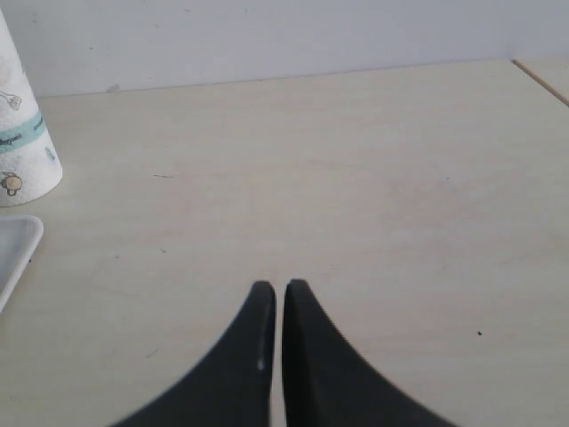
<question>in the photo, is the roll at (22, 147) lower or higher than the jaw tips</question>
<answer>The roll at (22, 147) is higher in the photo.</answer>
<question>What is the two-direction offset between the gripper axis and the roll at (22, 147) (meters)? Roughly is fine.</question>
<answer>Go 0.24 m left and 0.03 m down.</answer>
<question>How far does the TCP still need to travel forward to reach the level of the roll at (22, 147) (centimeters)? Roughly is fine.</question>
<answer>About 31 cm, forward only.</answer>
